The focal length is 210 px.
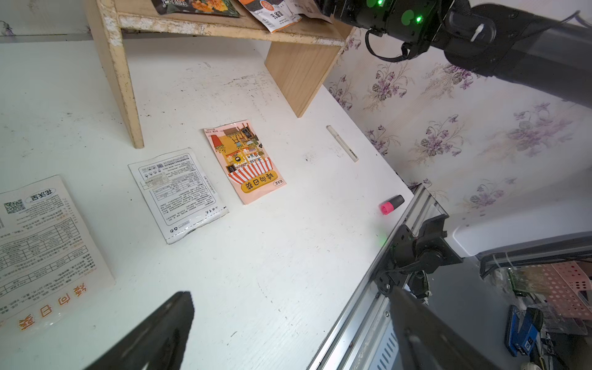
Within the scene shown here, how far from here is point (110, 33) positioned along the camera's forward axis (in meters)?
0.208

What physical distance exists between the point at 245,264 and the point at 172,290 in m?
0.110

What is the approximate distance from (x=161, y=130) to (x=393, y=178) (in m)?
0.641

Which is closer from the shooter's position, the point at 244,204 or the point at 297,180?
the point at 244,204

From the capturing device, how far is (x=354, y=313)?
40.7cm

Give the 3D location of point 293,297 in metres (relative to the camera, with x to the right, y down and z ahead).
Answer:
(0.003, 0.191, 0.370)

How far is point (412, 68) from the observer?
2.043 ft

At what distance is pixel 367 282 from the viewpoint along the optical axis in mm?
449

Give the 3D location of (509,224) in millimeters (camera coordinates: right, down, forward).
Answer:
(336, 61, 321)

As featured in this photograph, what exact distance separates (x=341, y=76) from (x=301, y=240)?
60.4cm

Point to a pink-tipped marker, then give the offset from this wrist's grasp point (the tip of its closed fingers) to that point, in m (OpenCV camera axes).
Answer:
[391,204], offset (0.276, 0.007, 0.483)

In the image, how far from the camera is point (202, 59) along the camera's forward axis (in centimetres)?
52.7

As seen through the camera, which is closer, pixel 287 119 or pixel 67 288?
pixel 67 288

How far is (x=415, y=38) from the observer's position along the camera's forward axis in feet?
0.878

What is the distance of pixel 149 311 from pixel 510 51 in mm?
526

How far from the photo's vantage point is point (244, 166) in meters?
0.442

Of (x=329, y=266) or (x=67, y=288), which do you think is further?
(x=329, y=266)

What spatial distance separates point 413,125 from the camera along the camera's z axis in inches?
26.64
